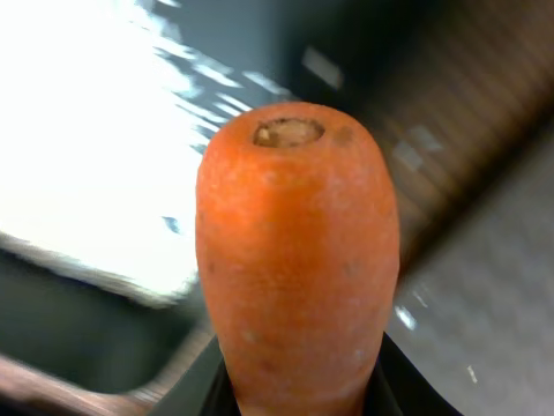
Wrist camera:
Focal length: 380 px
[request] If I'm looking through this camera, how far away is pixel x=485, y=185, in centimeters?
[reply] 13.8 cm
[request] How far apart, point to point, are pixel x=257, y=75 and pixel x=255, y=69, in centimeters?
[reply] 0.2 cm
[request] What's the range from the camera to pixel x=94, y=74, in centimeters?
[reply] 12.7 cm
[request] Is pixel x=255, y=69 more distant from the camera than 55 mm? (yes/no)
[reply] yes
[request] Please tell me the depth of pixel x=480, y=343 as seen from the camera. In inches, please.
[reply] 6.7 in
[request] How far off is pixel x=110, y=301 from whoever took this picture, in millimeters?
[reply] 162 mm
